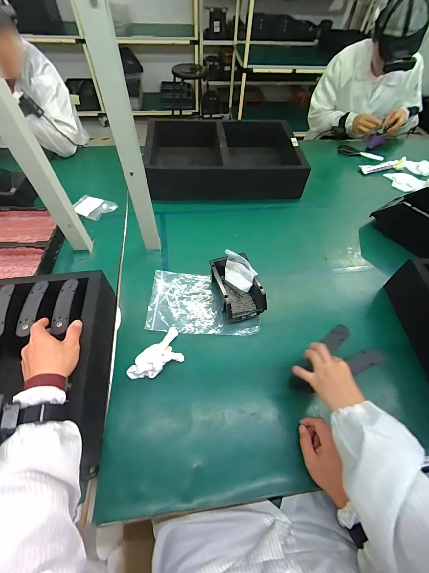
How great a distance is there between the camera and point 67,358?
40.4 cm

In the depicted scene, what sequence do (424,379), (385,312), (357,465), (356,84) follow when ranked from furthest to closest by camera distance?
(356,84) > (385,312) > (424,379) > (357,465)

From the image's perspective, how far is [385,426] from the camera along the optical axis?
12.30 inches

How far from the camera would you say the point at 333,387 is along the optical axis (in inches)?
15.80

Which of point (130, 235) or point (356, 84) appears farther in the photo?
point (356, 84)

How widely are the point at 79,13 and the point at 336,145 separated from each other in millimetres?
1325

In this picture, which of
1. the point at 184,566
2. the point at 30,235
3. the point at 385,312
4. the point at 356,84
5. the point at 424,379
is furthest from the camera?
the point at 356,84

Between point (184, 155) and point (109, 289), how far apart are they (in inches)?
28.57

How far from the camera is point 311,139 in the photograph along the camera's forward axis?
156.0cm

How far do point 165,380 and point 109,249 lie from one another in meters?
0.435

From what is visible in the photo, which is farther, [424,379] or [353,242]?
[353,242]

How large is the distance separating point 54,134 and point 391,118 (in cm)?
159.2

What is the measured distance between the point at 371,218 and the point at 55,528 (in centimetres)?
113.2

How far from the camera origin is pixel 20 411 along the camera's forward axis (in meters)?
0.326

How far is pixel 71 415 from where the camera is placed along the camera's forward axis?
0.378m

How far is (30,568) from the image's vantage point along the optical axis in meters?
0.251

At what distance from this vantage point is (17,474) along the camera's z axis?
29.1cm

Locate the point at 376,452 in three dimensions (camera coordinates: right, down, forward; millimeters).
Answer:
(191, 195, 295)

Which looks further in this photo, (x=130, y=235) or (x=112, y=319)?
(x=130, y=235)

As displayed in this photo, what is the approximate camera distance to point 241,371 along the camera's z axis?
55.9cm

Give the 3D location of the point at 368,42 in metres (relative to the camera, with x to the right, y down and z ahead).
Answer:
(0.729, -1.154, 1.185)

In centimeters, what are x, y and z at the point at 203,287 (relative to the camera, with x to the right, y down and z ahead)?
(-3.1, 0.2, 69.5)
